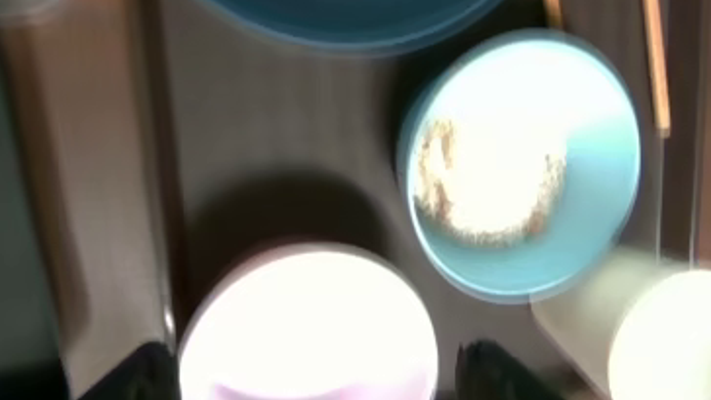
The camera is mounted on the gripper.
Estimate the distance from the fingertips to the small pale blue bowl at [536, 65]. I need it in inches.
From the fingertips, the distance to the small pale blue bowl at [536, 65] comes to 9.7 in.
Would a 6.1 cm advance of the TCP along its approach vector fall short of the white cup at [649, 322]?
Yes
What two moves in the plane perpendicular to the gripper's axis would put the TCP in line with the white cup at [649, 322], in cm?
The sideways and vertical offset from the gripper's axis to the white cup at [649, 322] is 14.6 cm right and 11.6 cm down.
